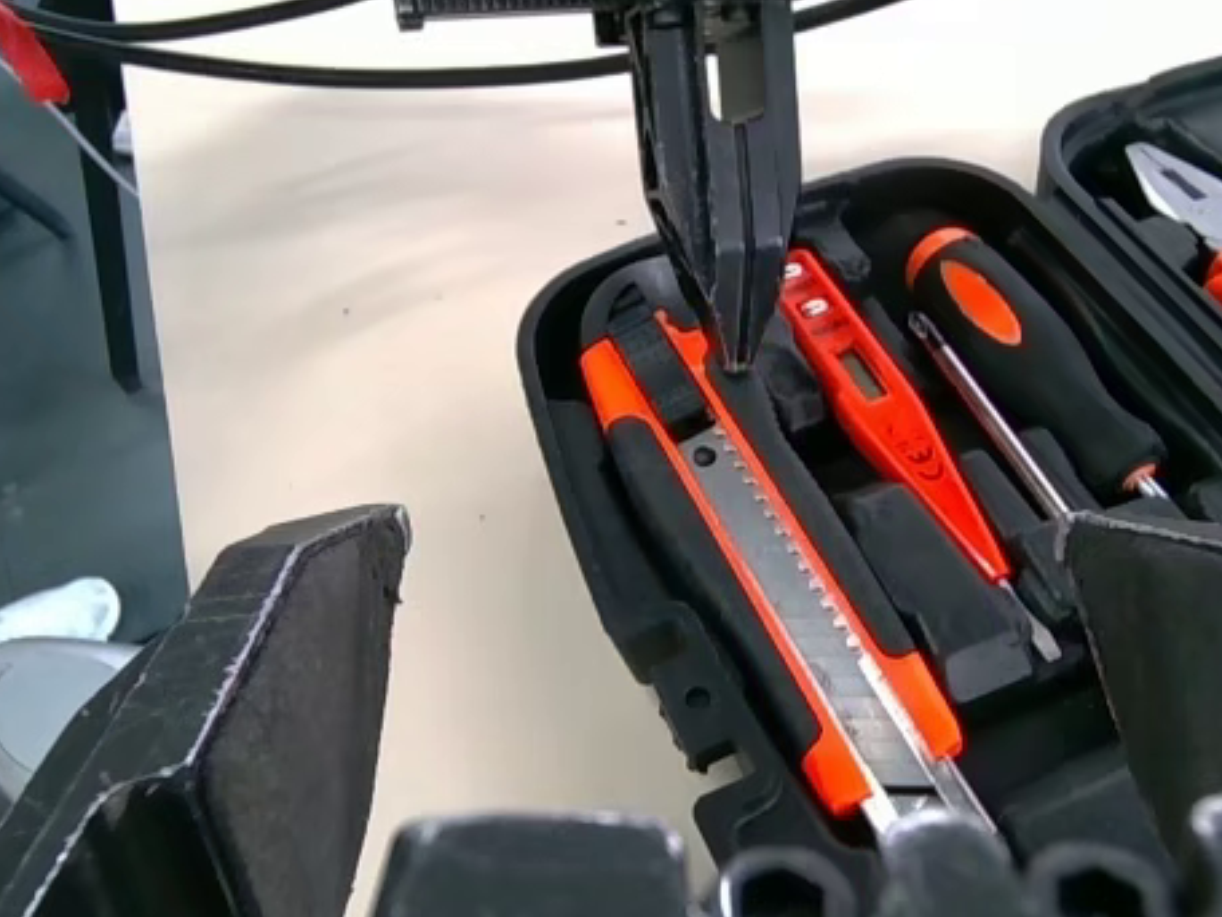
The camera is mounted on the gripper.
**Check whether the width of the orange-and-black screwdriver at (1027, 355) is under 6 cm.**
Yes.

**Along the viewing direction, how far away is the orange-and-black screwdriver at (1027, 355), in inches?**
I'd estimate 9.9 in.

